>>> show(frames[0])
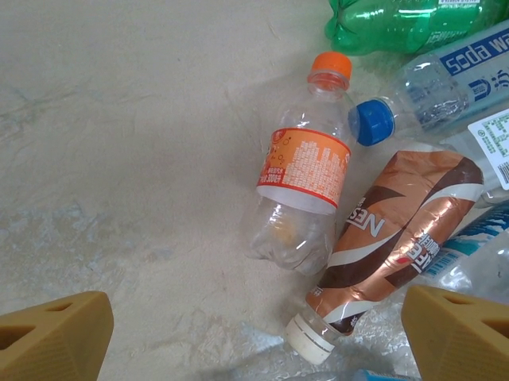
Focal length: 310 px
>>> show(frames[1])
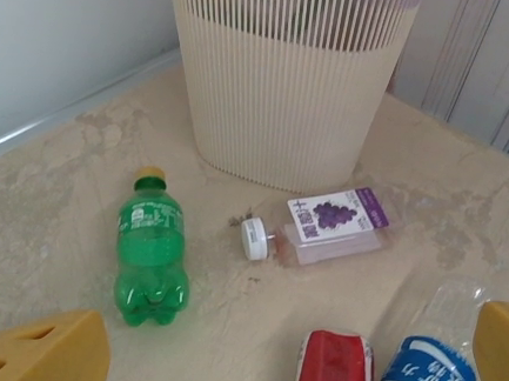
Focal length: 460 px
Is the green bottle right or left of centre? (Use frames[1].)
Left.
